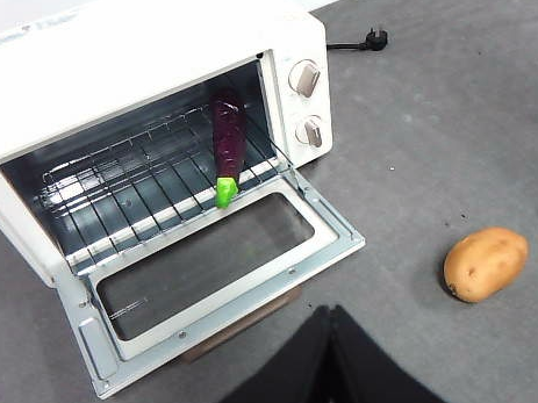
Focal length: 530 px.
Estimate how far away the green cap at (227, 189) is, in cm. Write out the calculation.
True span ≈ 3.0 cm
Opposite edges: (227, 177), (227, 206)
Apparent span = 206 − 177 = 29 px
Distance = focal length × true span ÷ apparent span = 530 × 3.0 ÷ 29 = 54.8 cm
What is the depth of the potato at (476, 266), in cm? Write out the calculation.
True span ≈ 9.0 cm
Opposite edges: (448, 284), (523, 238)
Apparent span = √((523 − 448)² + (284 − 238)²) = 88 px
Distance = focal length × true span ÷ apparent span = 530 × 9.0 ÷ 88 = 54.2 cm
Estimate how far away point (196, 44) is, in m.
0.521
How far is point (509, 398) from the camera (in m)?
0.486
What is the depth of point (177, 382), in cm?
51.5
